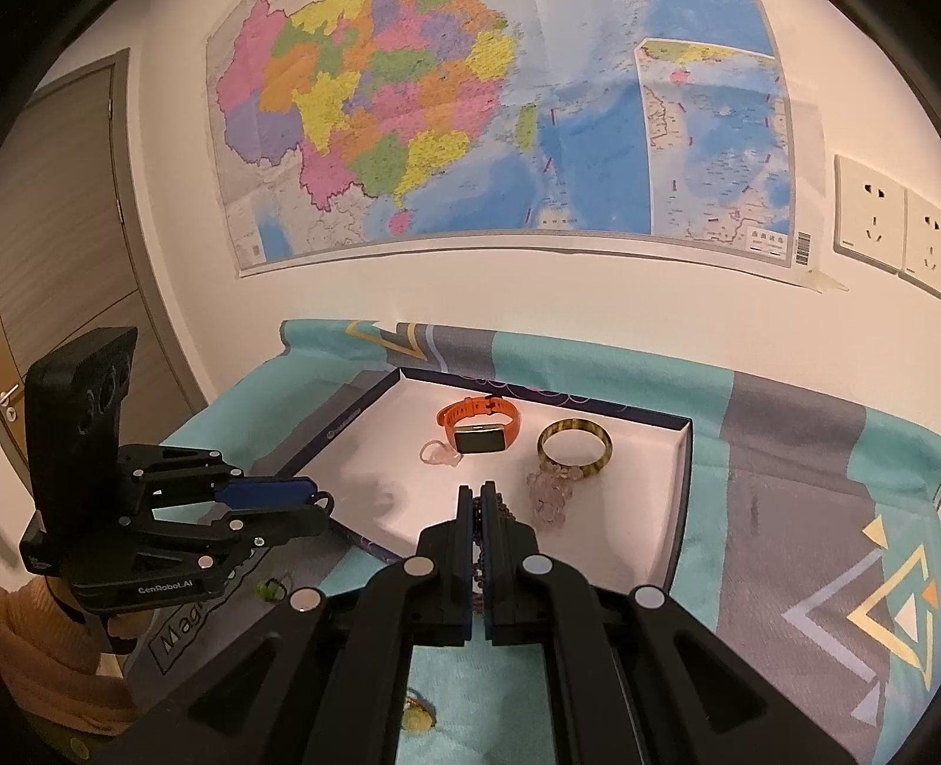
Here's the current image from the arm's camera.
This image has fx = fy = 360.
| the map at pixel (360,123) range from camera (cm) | 32 |
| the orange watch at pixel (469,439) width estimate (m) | 0.07 |
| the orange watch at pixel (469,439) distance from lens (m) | 0.30 |
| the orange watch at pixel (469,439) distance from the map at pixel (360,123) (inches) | 15 |
